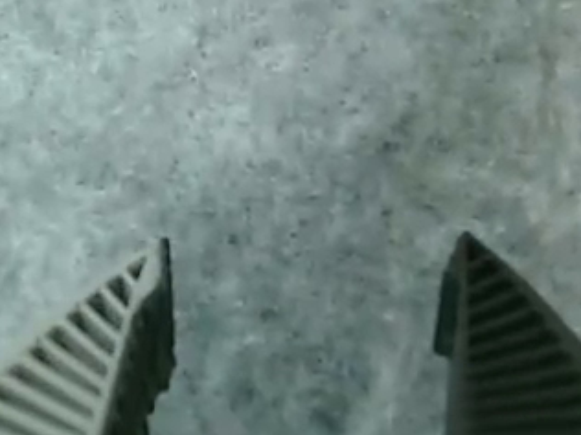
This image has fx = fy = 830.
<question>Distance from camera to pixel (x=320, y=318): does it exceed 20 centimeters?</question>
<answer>no</answer>
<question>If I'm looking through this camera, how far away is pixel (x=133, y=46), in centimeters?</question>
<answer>It's roughly 15.4 centimeters from the lens.</answer>
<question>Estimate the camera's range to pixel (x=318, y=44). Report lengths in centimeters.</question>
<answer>Maybe 15.7 centimeters.</answer>
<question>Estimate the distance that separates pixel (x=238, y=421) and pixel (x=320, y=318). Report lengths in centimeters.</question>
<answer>About 2.4 centimeters apart.</answer>
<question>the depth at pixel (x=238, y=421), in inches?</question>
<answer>Maybe 6.0 inches.</answer>
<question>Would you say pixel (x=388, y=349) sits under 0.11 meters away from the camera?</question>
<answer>no</answer>
